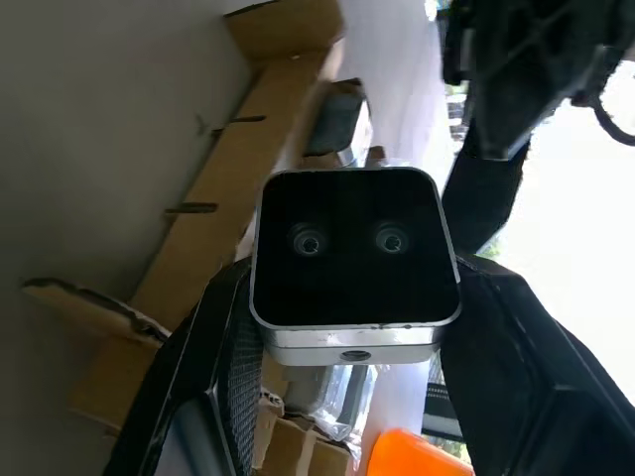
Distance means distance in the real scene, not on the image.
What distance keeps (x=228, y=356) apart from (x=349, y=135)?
13.4 centimetres

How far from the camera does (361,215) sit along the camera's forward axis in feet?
0.295

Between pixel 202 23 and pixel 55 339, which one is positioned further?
pixel 202 23

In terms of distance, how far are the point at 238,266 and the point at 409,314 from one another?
0.127 ft

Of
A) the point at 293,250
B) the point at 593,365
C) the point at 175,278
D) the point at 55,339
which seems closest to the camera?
the point at 593,365

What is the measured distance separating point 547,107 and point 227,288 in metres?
0.085

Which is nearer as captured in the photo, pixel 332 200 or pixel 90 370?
pixel 332 200

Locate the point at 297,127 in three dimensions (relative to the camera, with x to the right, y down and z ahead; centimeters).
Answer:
(-0.7, -4.8, 17.4)

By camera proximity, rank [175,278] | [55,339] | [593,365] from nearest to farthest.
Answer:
[593,365]
[55,339]
[175,278]

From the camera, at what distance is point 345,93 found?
0.641 feet

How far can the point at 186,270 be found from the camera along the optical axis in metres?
0.138

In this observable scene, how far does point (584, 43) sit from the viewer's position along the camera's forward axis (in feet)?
0.294

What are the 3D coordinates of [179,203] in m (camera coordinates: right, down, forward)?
(-0.054, -0.013, 0.157)

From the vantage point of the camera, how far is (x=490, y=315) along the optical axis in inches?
2.70

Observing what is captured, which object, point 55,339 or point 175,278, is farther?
point 175,278

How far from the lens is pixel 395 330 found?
0.078 meters

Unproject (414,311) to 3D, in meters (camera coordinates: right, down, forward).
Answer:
(0.020, 0.015, 0.078)

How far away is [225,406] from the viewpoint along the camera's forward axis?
0.203 feet

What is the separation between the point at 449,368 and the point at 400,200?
1.52 inches

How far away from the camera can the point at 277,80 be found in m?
0.193

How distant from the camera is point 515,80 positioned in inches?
3.70

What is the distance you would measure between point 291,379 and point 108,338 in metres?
0.080

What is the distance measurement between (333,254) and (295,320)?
0.056 feet
